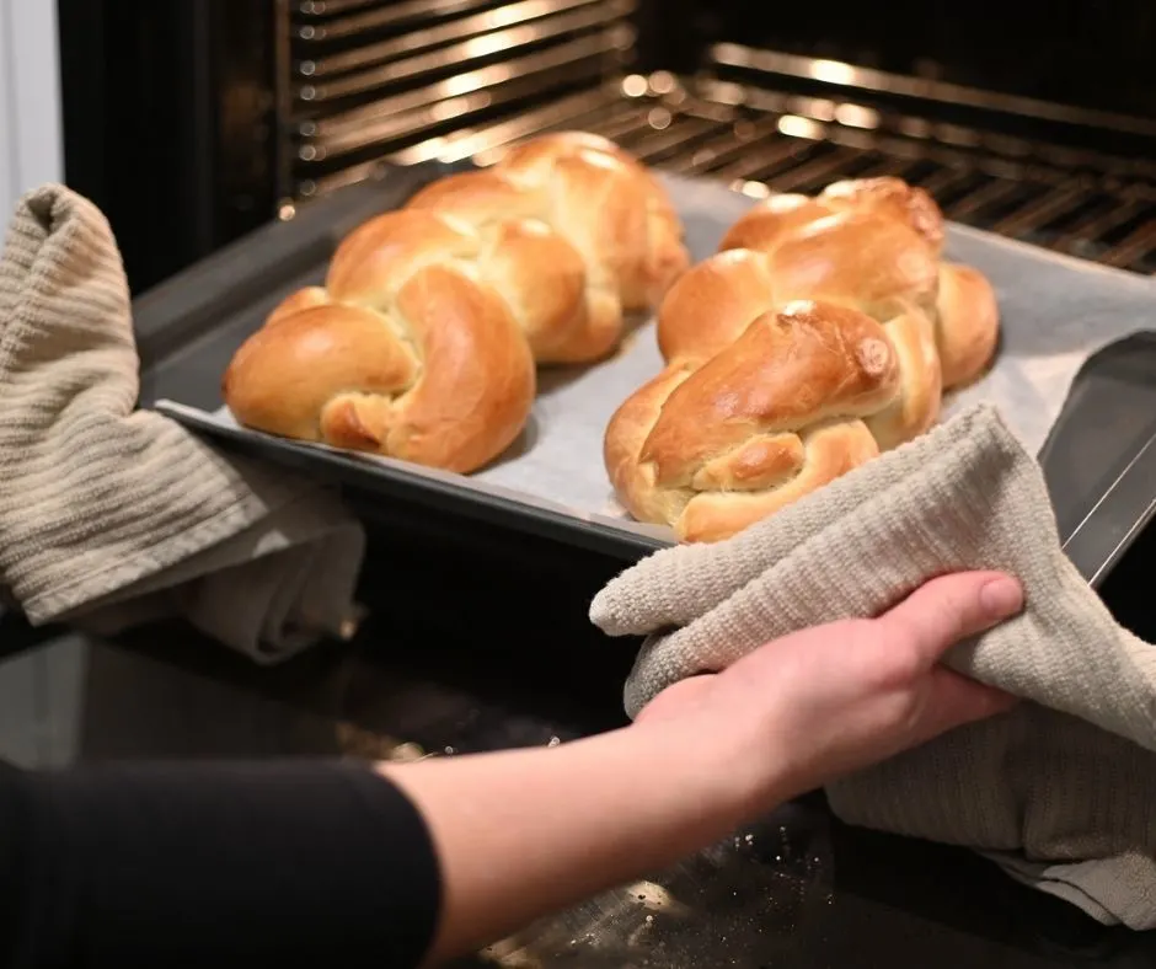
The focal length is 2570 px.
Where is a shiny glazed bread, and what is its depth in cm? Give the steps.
Location: (463, 306)
Edge pixels: (245, 424), (662, 192)
Span in pixels = sqrt((662 - 245)^2 + (424 - 192)^2) = 477 px
Actual span: about 22.0 cm
Distance from the camera = focal length * actual span / span in pixels = 2570 * 22.0 / 477 = 118.5 cm
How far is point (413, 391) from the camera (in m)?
1.136
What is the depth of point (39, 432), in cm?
113.0
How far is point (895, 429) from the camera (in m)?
1.122
